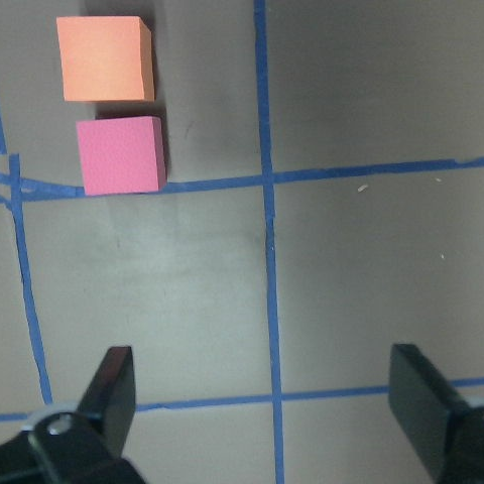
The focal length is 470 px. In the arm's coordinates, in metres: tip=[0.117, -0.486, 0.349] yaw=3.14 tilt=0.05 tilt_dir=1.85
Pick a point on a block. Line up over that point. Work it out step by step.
Block: pixel (105, 50)
Where the gripper would land: (243, 202)
Gap right in the picture ≈ -0.106 m
Gap up in the picture ≈ 0.129 m
Picture right, in the arm's axes = (cos(yaw), sin(yaw)) = (cos(3.14), sin(3.14)) = (-1.000, 0.002)
Picture up, in the arm's axes = (-sin(yaw), cos(yaw)) = (-0.002, -1.000)
Move = gap right × picture right + gap up × picture up = -0.106 × (-1.000, 0.002) + 0.129 × (-0.002, -1.000) = (0.106, -0.129) m
Target = tip + move = (0.117, -0.486) + (0.106, -0.129) = (0.223, -0.615) m
Distance to move = √(0.106² + (-0.129)²) = 0.167 m
Lined up before moving (within 0.02 m)? 0.167 ≥ 0.02, so no
